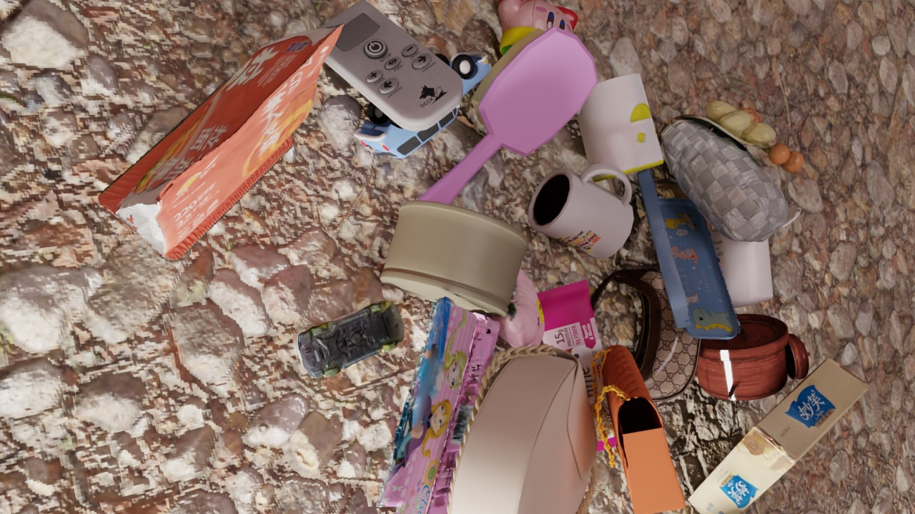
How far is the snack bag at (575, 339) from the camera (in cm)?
74.0
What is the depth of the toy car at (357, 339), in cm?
61.7
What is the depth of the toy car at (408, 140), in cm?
65.2
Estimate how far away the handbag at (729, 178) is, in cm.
78.4
